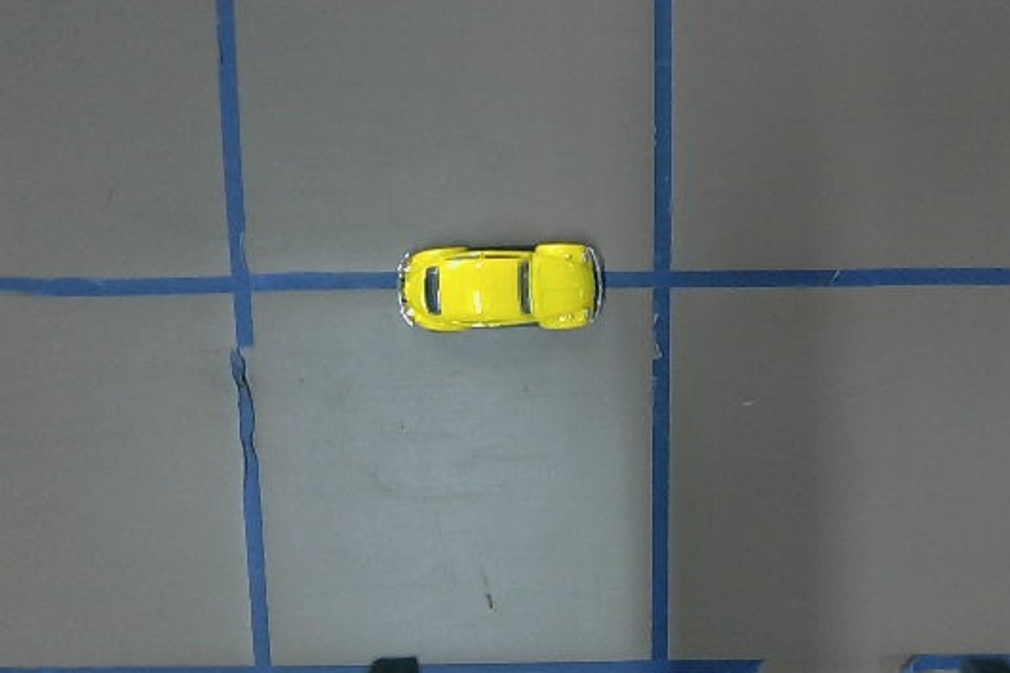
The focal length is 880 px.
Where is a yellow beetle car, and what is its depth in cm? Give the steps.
Position in the image: (546, 284)
Edge pixels: (400, 290), (604, 284)
Span in pixels = √((604 - 400)² + (290 - 284)²) = 204 px
Real span ≈ 11.3 cm
Distance = focal length · real span / span in pixels = 880 · 11.3 / 204 = 48.7 cm
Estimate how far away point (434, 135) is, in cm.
49.7
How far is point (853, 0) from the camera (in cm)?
49.3
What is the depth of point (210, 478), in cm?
51.9
